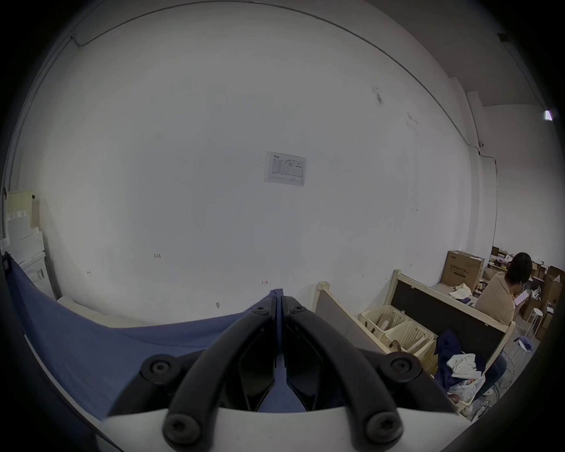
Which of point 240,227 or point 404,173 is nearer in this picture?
point 240,227

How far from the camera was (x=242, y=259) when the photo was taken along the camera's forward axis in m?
0.873

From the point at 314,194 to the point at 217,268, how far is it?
67.9cm

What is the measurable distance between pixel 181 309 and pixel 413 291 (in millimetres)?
1721

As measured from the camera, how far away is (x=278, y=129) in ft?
2.703

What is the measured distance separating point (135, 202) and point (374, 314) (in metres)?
1.951

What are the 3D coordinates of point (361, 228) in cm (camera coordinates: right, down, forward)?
(53.5, 1.4, 106.3)

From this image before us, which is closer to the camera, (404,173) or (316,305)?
(316,305)

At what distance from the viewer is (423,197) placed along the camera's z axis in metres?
1.260

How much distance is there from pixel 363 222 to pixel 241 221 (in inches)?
31.35

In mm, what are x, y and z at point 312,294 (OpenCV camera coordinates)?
(193, 443, 1024)

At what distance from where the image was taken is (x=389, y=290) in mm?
1271

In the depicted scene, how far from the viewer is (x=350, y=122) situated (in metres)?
0.936

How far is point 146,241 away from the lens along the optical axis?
0.708 metres

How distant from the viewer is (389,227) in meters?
1.145

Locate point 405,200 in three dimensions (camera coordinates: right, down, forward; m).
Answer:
(1.052, -0.220, 1.175)

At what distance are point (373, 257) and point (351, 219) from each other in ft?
1.239

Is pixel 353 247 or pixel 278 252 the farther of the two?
pixel 353 247

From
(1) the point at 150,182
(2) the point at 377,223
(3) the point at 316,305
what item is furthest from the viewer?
(2) the point at 377,223

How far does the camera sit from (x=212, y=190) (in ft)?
2.570

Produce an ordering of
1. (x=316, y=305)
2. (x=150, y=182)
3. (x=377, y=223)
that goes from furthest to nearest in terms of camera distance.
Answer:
(x=377, y=223) → (x=316, y=305) → (x=150, y=182)

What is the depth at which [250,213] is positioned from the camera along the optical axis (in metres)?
0.853

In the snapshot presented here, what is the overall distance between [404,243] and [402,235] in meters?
0.092
